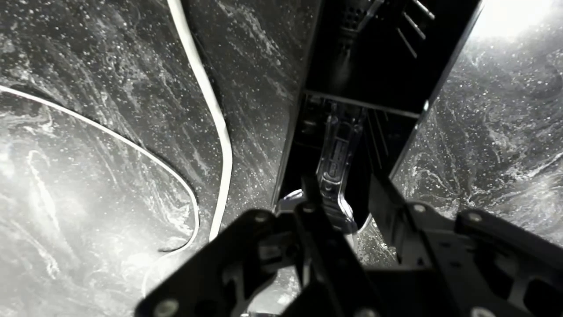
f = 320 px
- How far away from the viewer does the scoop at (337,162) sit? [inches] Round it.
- Roughly 8 in.
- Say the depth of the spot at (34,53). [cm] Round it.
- Depth: 28 cm.
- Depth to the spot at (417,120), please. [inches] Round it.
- Approximately 6 in.
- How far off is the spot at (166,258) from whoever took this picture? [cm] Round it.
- About 45 cm.
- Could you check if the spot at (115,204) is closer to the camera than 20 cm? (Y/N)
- N.
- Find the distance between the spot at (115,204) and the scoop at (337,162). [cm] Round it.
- Roughly 30 cm.
